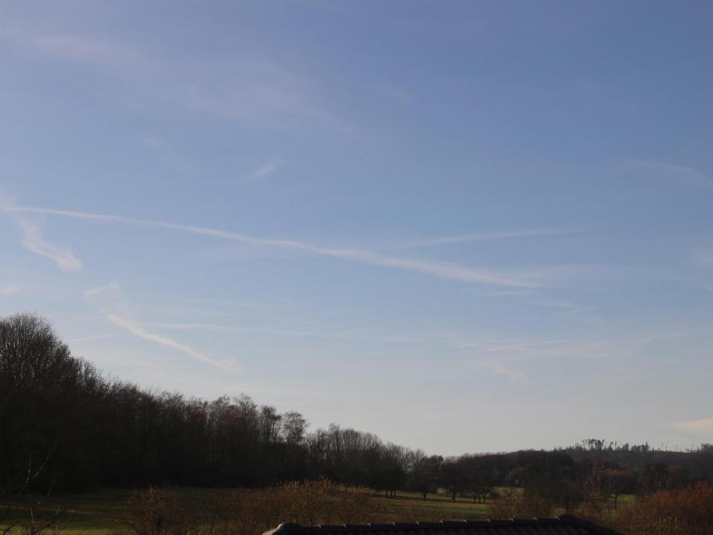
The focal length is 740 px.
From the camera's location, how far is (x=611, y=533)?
12785 millimetres

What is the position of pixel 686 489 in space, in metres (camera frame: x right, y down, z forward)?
(23.39, 15.73, 52.02)

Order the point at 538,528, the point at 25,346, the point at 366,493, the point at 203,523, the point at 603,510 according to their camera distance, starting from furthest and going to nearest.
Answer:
the point at 25,346, the point at 603,510, the point at 366,493, the point at 203,523, the point at 538,528

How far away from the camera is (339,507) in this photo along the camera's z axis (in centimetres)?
4287

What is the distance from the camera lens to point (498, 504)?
4880cm

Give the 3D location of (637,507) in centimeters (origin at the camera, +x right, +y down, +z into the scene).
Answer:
(1912, 1629, 5006)

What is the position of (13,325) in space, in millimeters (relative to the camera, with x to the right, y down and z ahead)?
(-33867, 5718, 73658)

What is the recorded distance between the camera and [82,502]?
2494 inches

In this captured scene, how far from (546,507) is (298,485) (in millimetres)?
16088

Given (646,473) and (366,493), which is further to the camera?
(646,473)

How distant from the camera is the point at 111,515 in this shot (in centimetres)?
5529

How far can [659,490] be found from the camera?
55.2m

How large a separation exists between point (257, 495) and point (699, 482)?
113ft

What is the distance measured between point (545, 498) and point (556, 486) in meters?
9.97

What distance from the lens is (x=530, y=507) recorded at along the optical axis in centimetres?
4680

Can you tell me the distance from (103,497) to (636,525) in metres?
47.1

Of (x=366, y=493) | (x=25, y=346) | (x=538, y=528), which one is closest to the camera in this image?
(x=538, y=528)

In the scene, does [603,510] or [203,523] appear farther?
[603,510]

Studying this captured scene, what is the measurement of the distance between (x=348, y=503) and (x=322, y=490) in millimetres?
1856

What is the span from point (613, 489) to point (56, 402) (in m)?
51.1

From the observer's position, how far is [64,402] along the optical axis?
6912 centimetres

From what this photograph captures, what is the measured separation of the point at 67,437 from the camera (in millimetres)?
67099

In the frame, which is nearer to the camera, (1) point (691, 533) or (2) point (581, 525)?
(2) point (581, 525)
